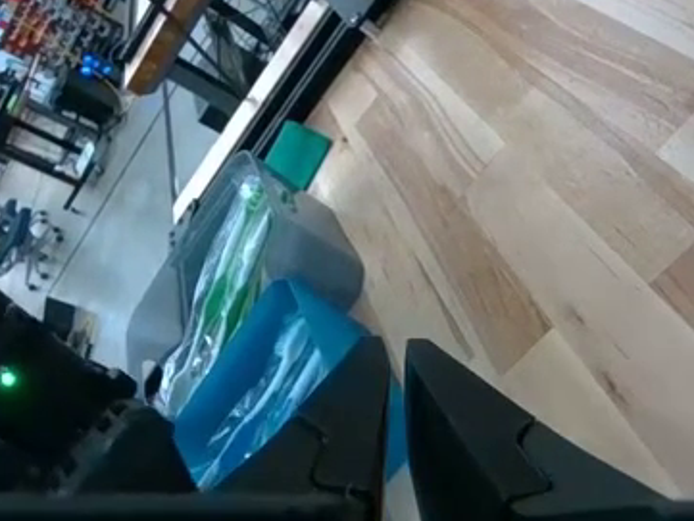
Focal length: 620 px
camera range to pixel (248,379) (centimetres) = 42.1
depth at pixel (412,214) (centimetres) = 42.9
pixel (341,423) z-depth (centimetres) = 7.3
